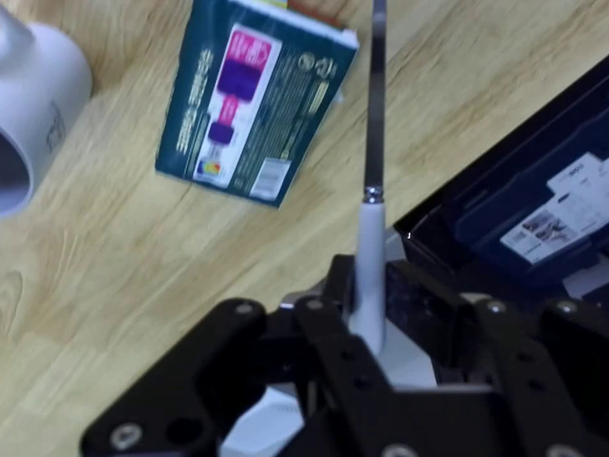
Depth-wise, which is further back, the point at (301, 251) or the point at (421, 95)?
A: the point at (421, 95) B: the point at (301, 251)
B
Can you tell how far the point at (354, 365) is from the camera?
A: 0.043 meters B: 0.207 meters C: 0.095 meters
C
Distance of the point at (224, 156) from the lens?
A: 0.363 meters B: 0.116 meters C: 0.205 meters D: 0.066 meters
A
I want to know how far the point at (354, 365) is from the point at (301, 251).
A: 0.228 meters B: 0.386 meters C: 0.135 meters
B
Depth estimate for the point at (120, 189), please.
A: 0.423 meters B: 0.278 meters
A
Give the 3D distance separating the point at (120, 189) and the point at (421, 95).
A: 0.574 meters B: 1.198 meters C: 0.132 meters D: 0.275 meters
D
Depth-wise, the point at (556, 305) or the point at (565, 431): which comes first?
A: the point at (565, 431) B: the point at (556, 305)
A
